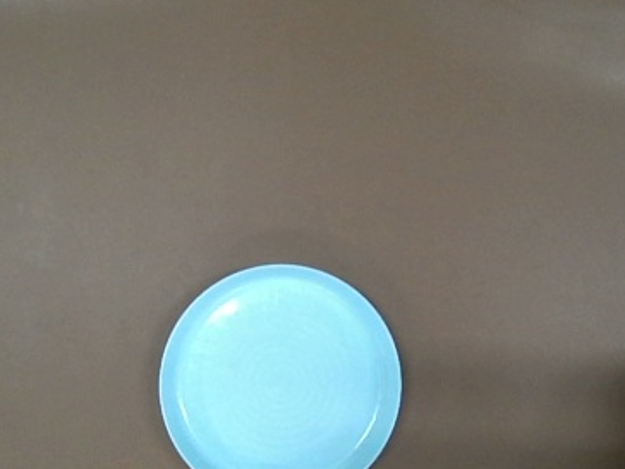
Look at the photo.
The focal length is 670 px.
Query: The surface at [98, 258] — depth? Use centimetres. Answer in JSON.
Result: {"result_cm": 52.8}
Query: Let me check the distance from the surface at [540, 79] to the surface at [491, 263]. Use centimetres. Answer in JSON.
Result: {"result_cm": 15.9}
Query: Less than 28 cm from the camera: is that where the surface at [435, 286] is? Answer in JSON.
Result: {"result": false}
